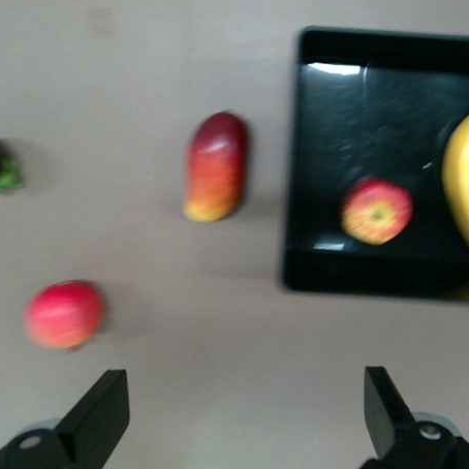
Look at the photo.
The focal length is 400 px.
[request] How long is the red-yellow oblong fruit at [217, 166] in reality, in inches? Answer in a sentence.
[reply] My estimate is 4.5 inches.
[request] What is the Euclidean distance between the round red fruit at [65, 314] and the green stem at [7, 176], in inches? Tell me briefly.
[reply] Looks like 6.8 inches.
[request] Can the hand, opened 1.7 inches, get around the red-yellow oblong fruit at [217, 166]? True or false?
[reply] False
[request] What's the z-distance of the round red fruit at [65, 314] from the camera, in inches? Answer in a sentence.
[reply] The round red fruit at [65, 314] sits about 18.1 inches away.
